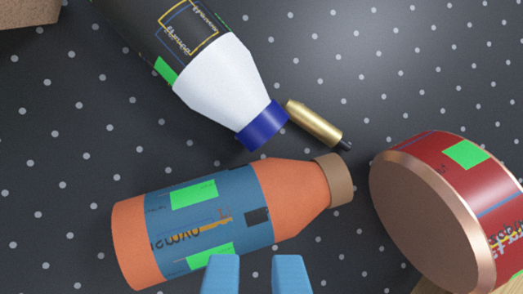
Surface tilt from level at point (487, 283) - 53°
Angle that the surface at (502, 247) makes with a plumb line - 83°
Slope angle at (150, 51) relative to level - 53°
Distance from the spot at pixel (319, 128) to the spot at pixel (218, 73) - 74 mm
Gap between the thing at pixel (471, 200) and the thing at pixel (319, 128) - 15 mm
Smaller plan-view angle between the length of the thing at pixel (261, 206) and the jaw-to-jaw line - 17°
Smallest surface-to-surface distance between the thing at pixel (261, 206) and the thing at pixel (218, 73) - 5 mm
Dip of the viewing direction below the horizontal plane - 80°
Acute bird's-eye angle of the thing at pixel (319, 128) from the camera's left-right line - 33°
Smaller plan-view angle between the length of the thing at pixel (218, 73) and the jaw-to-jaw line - 45°
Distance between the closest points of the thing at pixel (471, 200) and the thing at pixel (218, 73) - 56 mm
